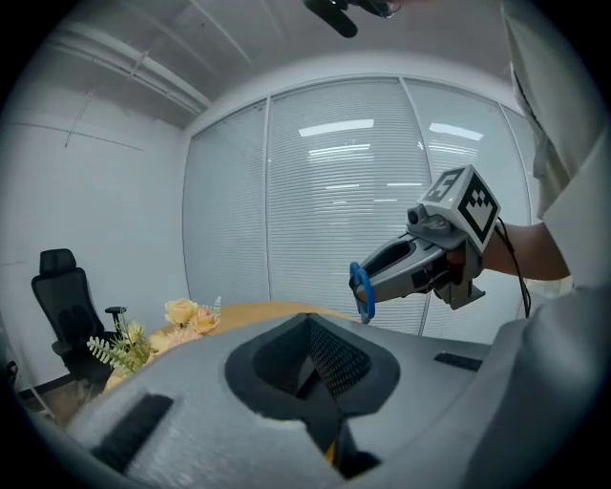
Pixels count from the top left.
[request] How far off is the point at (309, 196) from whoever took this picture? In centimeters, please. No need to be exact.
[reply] 91 centimeters.
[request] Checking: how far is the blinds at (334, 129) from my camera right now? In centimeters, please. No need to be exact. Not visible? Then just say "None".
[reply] 83 centimeters.
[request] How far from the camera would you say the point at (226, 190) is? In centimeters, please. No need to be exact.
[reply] 110 centimeters.
